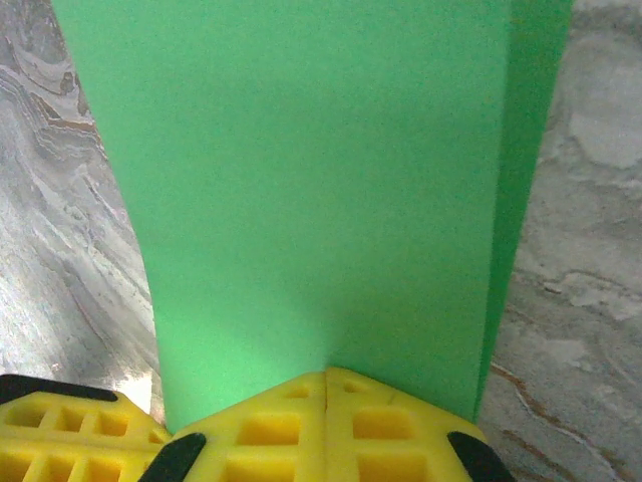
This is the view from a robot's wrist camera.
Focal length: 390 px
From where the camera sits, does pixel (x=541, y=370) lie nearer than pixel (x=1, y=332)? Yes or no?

yes

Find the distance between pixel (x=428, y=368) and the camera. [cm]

7.8 cm

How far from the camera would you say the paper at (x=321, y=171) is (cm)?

8.1 cm

